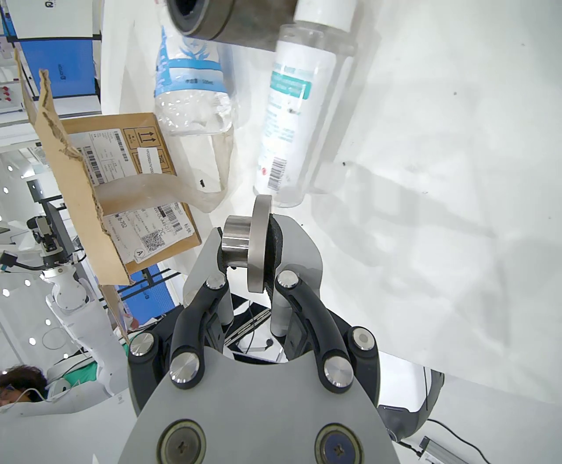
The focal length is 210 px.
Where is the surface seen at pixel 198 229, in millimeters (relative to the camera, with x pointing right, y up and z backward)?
(-125, -9, -379)

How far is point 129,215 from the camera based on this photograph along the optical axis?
1.081 ft

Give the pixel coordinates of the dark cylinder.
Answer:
[219, 17]

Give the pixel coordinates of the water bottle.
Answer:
(193, 87)

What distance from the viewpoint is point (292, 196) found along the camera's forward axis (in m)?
0.15

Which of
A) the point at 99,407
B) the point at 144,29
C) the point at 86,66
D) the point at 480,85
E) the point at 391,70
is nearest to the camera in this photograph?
the point at 480,85

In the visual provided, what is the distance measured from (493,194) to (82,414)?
0.67m

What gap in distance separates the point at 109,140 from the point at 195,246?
0.21 meters

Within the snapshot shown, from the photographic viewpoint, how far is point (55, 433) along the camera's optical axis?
1.111 ft

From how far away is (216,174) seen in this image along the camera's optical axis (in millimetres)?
261

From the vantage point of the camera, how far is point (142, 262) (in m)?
0.34

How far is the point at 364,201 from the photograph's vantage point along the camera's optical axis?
134 mm

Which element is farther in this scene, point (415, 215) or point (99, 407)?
point (99, 407)

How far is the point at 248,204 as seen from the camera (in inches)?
9.12

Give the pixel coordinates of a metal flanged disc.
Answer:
(238, 240)

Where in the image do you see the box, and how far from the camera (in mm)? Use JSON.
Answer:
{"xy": [131, 145], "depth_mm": 340}

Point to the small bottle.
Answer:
(289, 119)

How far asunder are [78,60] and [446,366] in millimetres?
4778

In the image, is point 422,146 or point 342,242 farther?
point 342,242

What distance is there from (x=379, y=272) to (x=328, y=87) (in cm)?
11.8

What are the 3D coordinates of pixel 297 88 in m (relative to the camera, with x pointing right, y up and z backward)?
(0.014, 0.068, -0.103)

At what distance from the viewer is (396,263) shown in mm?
130
